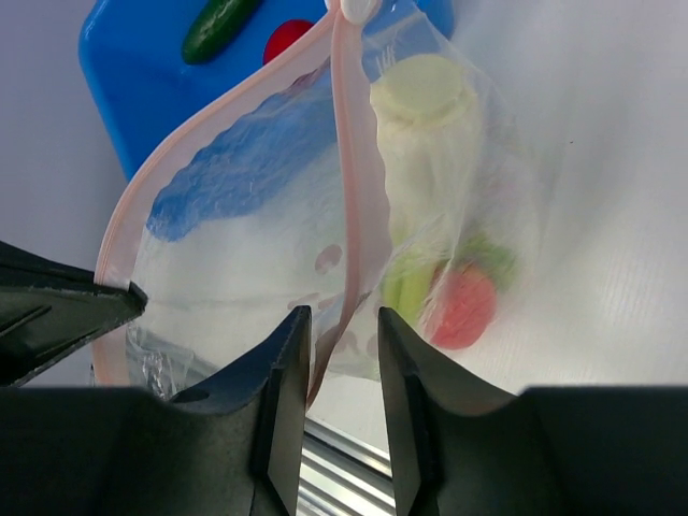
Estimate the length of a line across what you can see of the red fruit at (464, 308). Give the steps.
Actual size ≈ 7.5 cm
Edges: (449, 348), (479, 271)
Size in pixels = √((479 − 449)² + (348 − 271)²) = 83 px
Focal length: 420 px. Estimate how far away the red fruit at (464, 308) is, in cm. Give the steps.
Depth = focal length × actual size / size in pixels = 420 × 7.5 / 83 = 38.0 cm
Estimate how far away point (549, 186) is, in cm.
37.2
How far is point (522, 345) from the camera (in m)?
0.386
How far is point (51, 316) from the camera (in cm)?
18.2
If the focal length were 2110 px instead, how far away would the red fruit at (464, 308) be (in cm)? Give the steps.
Depth = focal length × actual size / size in pixels = 2110 × 7.5 / 83 = 190.7 cm
